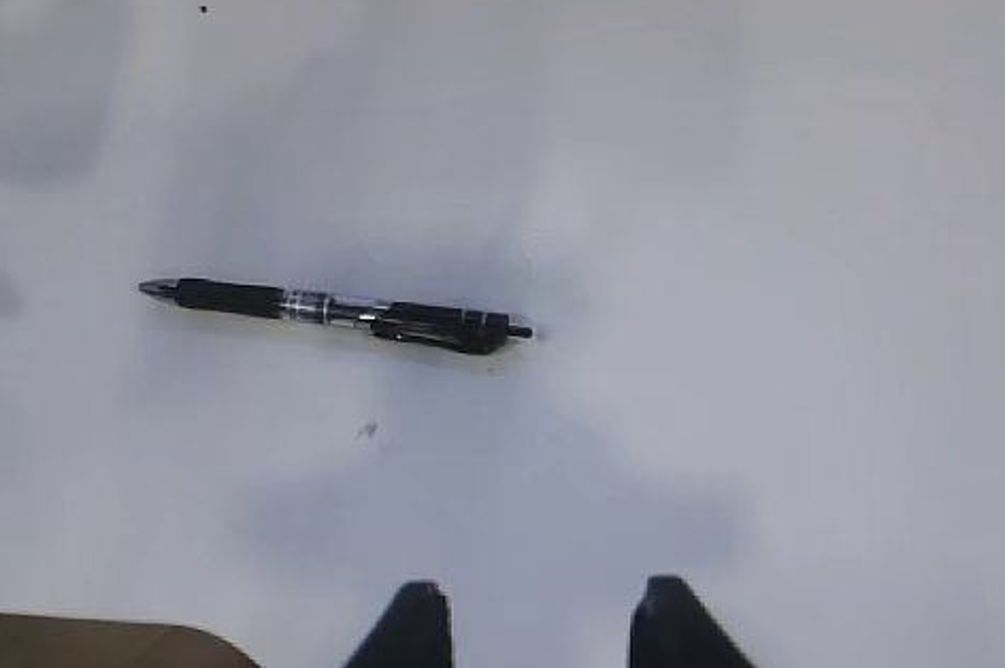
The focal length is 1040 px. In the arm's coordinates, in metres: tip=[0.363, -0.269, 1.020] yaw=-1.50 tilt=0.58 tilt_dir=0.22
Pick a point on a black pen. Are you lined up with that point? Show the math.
Black pen: pixel (460, 330)
Spot straight below the gripper: (586, 566)
Offset right in the image ≈ -0.044 m
Offset up in the image ≈ 0.083 m
Image right, in the arm's axes = (cos(yaw), sin(yaw)) = (cos(-1.50), sin(-1.50)) = (0.071, -0.997)
Image up, in the arm's axes = (-sin(yaw), cos(yaw)) = (0.997, 0.071)
Move = offset right × image right + offset up × image up = -0.044 × (0.071, -0.997) + 0.083 × (0.997, 0.071) = (0.080, 0.050) m
New position = tip + move = (0.363, -0.269) + (0.080, 0.050) = (0.443, -0.219) m
Length of the move = √(0.080² + 0.050²) = 0.094 m
Lined up (within 0.02 m)? 0.094 ≥ 0.02, so no
